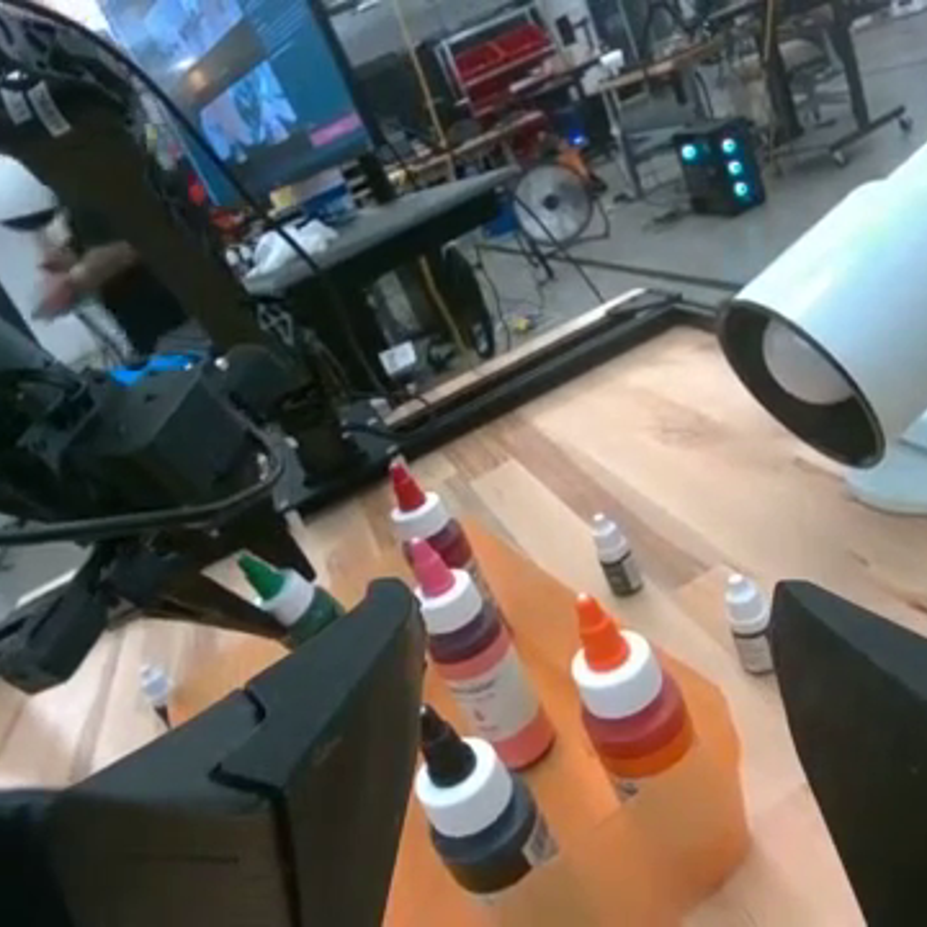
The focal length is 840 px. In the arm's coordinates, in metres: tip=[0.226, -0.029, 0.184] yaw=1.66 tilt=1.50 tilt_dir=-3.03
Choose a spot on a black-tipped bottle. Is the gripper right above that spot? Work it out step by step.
Black-tipped bottle: at (493, 838)
Spot straight below the gripper: below the picture
Error right in the picture ≈ -0.065 m
Error up in the picture ≈ 0.091 m
Picture right, in the arm's axes = (cos(yaw), sin(yaw)) = (cos(1.66), sin(1.66)) = (-0.089, 0.996)
Picture up, in the arm's axes = (-sin(yaw), cos(yaw)) = (-0.996, -0.089)
Move = error right × picture right + error up × picture up = -0.065 × (-0.089, 0.996) + 0.091 × (-0.996, -0.089) = (-0.085, -0.073) m
New position = tip + move = (0.226, -0.029) + (-0.085, -0.073) = (0.141, -0.102) m
Distance to move = √((-0.085)² + (-0.073)²) = 0.112 m
Lined up (within 0.02 m)? 0.112 ≥ 0.02, so no
